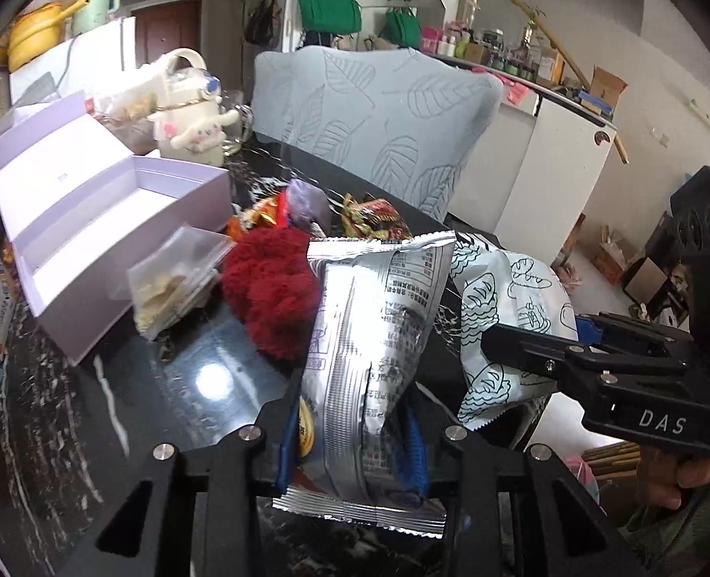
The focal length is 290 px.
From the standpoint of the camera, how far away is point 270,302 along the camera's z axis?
6.14 inches

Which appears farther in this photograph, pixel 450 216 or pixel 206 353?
pixel 450 216

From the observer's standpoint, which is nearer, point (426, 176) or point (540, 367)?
point (540, 367)

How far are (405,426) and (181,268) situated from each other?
17.6 cm

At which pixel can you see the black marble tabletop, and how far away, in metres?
[113, 408], 0.134 metres

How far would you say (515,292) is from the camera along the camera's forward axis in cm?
13.2

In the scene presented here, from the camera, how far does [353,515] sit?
0.291 ft

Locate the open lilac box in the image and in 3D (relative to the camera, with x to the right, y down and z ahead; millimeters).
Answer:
(113, 227), at (-297, -80, 264)

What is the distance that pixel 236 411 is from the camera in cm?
15.4

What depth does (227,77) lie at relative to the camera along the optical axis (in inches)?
95.27

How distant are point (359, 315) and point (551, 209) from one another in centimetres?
159.9

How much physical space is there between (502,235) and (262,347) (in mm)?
1652

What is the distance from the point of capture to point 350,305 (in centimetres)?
9.8

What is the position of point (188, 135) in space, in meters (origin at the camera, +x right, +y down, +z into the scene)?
(-0.200, -0.189, 0.278)

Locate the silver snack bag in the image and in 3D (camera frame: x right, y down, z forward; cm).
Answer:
[375, 322], at (0.7, 1.1, 9.5)

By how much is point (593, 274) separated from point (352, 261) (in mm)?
2346

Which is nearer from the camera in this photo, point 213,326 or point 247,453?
point 247,453

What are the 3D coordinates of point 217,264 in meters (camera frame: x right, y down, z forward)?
(-0.100, -0.019, 0.197)

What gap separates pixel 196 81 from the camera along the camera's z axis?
260 mm

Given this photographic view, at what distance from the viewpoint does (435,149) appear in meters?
0.38
